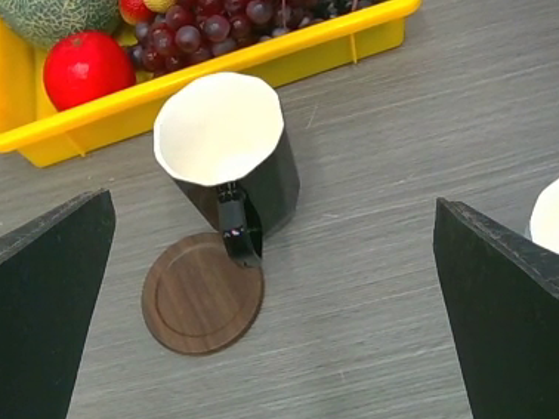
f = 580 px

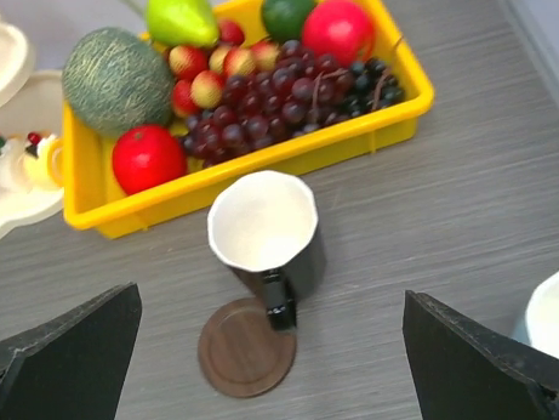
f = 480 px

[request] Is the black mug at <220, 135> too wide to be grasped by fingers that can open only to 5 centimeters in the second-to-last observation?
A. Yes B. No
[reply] A.
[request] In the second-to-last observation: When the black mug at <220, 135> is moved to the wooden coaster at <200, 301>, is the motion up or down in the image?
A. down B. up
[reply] A.
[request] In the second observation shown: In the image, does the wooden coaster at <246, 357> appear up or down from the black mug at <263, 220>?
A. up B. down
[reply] B.
